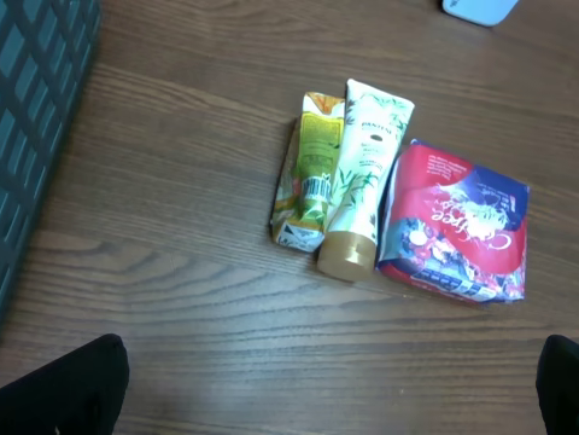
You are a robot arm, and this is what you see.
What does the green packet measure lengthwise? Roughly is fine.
14 cm
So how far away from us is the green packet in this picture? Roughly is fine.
31 cm
